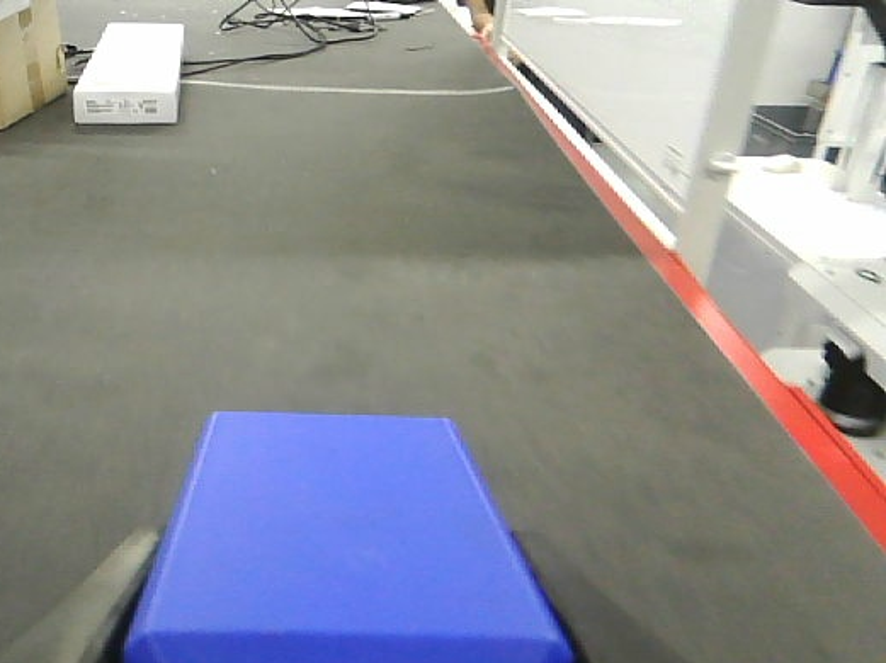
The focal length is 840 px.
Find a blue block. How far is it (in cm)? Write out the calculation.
Position in the image: (347, 646)
Edges: (136, 614), (551, 614)
Apparent size = 551 - 136 = 415 px
True size ~ 4.7 cm
Distance = focal length * true size / apparent size = 840 * 4.7 / 415 = 9.5 cm
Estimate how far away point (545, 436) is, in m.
0.55
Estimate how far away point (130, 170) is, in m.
1.01
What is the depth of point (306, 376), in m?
0.61
